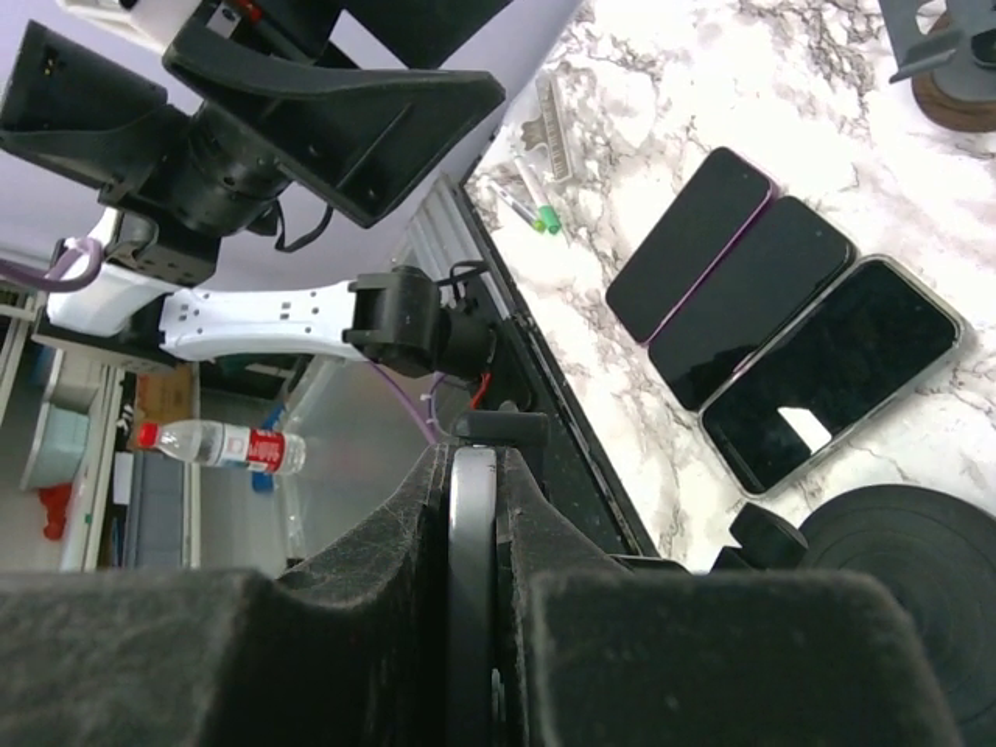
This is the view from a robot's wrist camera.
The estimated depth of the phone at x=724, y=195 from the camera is 43.1 cm.
